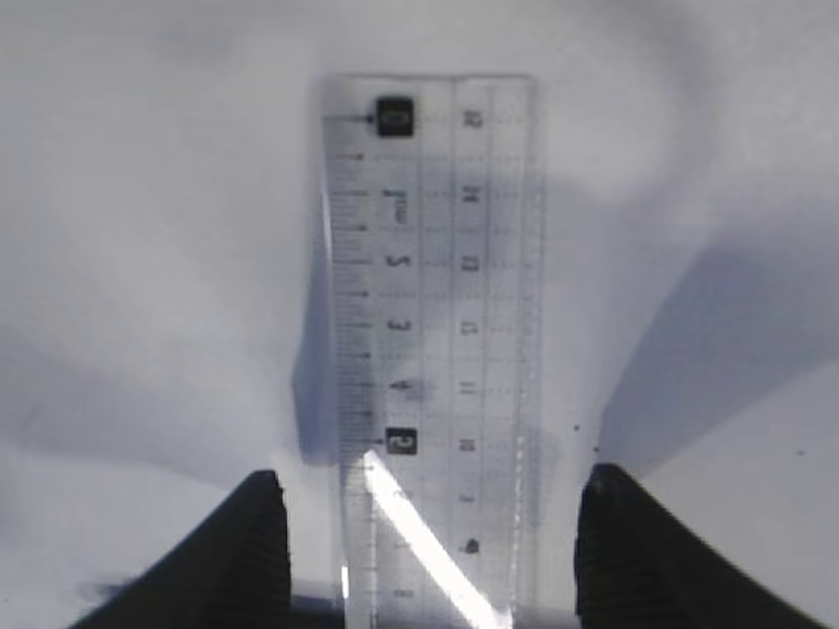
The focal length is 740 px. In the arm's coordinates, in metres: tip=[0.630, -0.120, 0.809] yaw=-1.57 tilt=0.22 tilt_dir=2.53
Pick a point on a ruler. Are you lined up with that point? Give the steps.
Ruler: at (431, 289)
Going straight down, the gripper lands at: (430, 455)
Offset right in the image: about -0.001 m
Offset up in the image: about 0.031 m
Image right, in the arm's axes = (cos(yaw), sin(yaw)) = (cos(-1.57), sin(-1.57)) = (0.001, -1.000)
Image up, in the arm's axes = (-sin(yaw), cos(yaw)) = (1.000, 0.001)
Move = offset right * image right + offset up * image up = -0.001 * (0.001, -1.000) + 0.031 * (1.000, 0.001) = (0.031, 0.001) m
Target = tip + move = (0.630, -0.120) + (0.031, 0.001) = (0.661, -0.119) m
Length of the move = sqrt(0.031^2 + 0.001^2) = 0.031 m
Lined up (within 0.02 m)? 0.031 >= 0.02, so no
